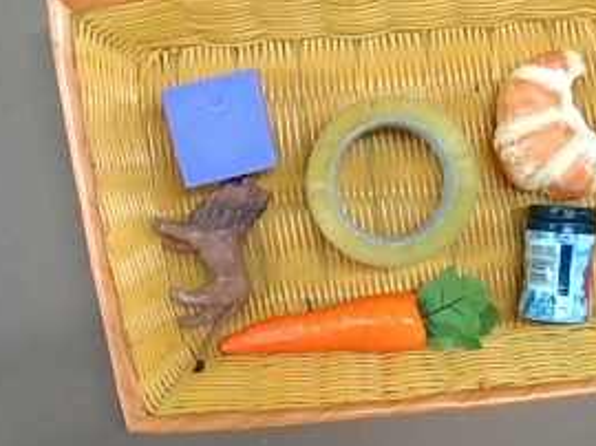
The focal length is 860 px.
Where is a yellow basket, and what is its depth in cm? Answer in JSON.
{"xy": [336, 36], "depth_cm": 58.5}
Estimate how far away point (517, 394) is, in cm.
56.4
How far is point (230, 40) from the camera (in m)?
0.576
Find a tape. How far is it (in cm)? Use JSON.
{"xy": [385, 113], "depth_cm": 58.1}
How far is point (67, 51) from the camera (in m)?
0.521
